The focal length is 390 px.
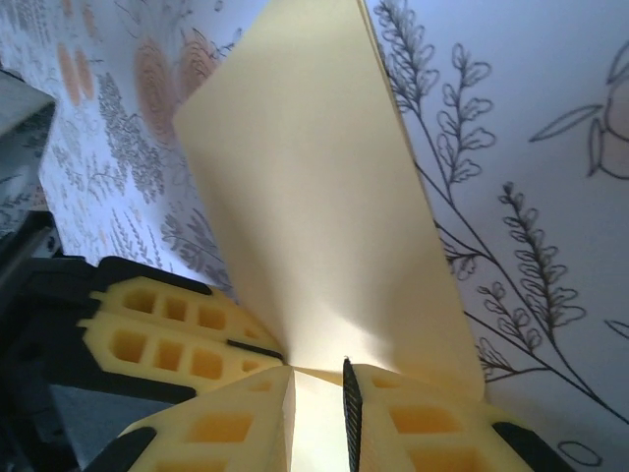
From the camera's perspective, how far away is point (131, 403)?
0.327 ft

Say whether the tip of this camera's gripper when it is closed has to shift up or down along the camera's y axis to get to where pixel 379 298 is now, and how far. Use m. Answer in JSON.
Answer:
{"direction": "up", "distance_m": 0.020}

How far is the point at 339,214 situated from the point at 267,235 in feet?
0.118

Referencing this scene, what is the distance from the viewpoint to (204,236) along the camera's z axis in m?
0.162

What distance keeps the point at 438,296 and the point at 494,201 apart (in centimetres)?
2.4

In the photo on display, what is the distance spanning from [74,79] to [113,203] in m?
0.083

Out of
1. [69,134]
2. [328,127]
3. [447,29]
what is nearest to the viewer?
[447,29]

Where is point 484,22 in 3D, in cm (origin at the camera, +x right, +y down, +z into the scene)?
(2.6, -3.3, 5.8)

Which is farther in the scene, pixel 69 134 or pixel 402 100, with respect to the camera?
pixel 69 134

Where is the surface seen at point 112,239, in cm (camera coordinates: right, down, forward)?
(-16.0, 0.3, 29.9)

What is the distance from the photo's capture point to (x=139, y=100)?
0.173 metres

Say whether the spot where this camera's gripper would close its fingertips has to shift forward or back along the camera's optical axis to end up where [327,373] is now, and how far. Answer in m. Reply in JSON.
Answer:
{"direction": "forward", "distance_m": 0.027}

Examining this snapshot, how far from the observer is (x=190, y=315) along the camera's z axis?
0.427 feet

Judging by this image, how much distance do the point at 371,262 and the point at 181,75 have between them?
3.90 inches

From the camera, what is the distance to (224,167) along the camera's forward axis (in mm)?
132

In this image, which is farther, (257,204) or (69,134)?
(69,134)

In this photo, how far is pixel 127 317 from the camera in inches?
4.63

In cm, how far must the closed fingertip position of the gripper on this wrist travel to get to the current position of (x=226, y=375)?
4.0

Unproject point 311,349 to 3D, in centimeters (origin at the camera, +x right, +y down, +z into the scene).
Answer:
(-0.2, 3.7, 12.4)

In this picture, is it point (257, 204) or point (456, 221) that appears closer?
point (456, 221)

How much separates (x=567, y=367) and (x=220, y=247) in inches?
4.79

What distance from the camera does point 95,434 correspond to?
10.4cm

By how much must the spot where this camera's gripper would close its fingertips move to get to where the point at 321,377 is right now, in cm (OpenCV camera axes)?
(0.0, 1.0, 3.1)

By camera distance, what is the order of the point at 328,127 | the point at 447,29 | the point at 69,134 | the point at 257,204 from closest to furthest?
the point at 447,29, the point at 328,127, the point at 257,204, the point at 69,134

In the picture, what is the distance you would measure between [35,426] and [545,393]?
0.130 meters

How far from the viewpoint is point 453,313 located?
78 mm

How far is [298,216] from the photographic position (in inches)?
4.26
